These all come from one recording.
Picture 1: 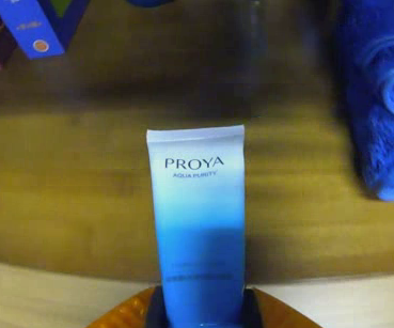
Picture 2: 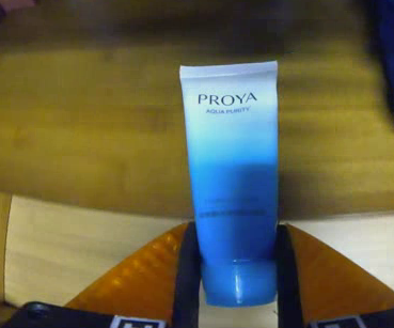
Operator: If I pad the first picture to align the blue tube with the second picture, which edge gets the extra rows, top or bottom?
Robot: bottom
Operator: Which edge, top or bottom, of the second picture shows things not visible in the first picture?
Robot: bottom
